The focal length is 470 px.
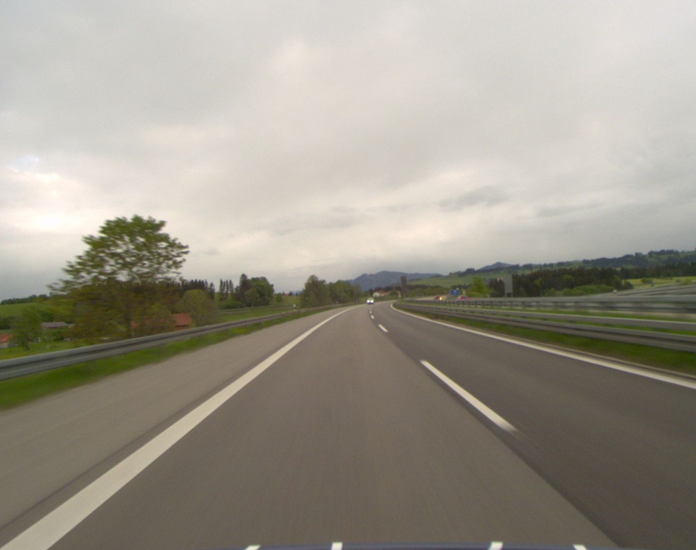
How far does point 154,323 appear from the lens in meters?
26.7

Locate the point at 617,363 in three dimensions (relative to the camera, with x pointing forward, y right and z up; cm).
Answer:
(1088, 616, -205)

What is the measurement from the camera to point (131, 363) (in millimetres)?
12251

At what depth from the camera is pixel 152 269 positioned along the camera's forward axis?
90.9 ft

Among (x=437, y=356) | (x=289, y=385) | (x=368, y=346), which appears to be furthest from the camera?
(x=368, y=346)

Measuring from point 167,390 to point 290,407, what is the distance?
124 inches

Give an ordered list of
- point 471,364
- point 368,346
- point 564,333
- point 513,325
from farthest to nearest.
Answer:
point 513,325
point 368,346
point 564,333
point 471,364

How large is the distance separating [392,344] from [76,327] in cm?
1841

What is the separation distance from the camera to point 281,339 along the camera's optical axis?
2083 cm

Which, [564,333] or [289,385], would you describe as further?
[564,333]

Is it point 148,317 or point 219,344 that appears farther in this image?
point 148,317

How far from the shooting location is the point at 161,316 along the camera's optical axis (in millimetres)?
28834

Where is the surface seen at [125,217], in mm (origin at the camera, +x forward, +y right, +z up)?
(27181, -12876, 3243)

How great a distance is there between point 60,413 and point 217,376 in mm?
3699

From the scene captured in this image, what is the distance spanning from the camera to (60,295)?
25969mm

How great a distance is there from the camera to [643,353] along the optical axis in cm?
1039

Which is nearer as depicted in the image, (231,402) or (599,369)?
(231,402)

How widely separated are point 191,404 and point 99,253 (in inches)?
803

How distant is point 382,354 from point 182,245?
64.7ft

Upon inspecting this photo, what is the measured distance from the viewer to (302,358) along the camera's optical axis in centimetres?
1365

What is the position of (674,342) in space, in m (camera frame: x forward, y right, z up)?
(9.35, 6.39, -1.34)

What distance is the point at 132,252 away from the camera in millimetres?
28773

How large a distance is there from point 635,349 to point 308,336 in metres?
14.1
